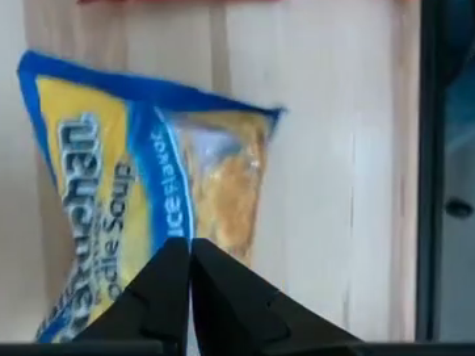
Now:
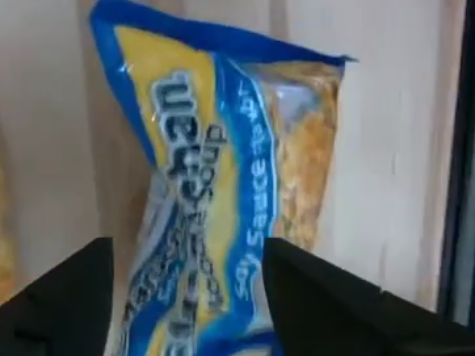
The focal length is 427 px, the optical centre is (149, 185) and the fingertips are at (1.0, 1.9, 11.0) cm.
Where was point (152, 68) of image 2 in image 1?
[63, 112]
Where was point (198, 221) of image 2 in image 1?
[107, 250]
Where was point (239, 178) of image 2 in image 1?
[151, 212]
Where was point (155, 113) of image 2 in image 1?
[59, 149]
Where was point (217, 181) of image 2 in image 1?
[128, 214]
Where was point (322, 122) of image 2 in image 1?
[245, 166]
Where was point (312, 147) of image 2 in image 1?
[234, 188]
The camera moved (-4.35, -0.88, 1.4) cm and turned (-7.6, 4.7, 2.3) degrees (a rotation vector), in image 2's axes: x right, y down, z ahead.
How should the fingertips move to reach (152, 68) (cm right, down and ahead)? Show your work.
Match in image 1: (63, 112)
Lens distortion: small
Without the rotation = (63, 112) rotated by (7.6, -4.7, -2.3) degrees = (18, 54)
Shift in x = 18 - 152 = -134 px
Pixels from centre = 18 - 149 = -131 px
Depth = (focal length * move right - pixels from centre * move ahead) / shift = (427 * (-4.35) - (-131) * 1.4) / (-134) = (-1857.45 - (-183.4)) / (-134) = -1674.05 / (-134) = 12.5 cm
Right of the camera = (x - centre x) * depth / focal length = (152 - 149) * 12.5 / 427 = 0.1 cm
Down from the camera = (y - centre y) * depth / focal length = (68 - 185) * 12.5 / 427 = -3.4 cm
From the fingertips = (right, down, depth) - fingertips = (0.1, -3.4, 12.5) - (1.0, 1.9, 11.0) = (-0.9, -5.3, 1.5) cm
Would closing now pinch that exact spot? no
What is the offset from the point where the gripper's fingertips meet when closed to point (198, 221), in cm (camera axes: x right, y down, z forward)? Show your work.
Match in image 1: (107, 250)
Lens distortion: small
Without the rotation = (107, 250) rotated by (7.6, -4.7, -2.3) degrees = (73, 196)
Shift in x = 73 - 198 = -125 px
Pixels from centre = 73 - 149 = -76 px
Depth = (focal length * move right - pixels from centre * move ahead) / shift = (427 * (-4.35) - (-76) * 1.4) / (-125) = (-1857.45 - (-106.4)) / (-125) = -1751.05 / (-125) = 14.0 cm
Right of the camera = (x - centre x) * depth / focal length = (198 - 149) * 14.0 / 427 = 1.6 cm
Down from the camera = (y - centre y) * depth / focal length = (221 - 185) * 14.0 / 427 = 1.2 cm
From the fingertips = (right, down, depth) - fingertips = (1.6, 1.2, 14.0) - (1.0, 1.9, 11.0) = (0.6, -0.7, 3.0) cm
Would closing now pinch that exact spot? no
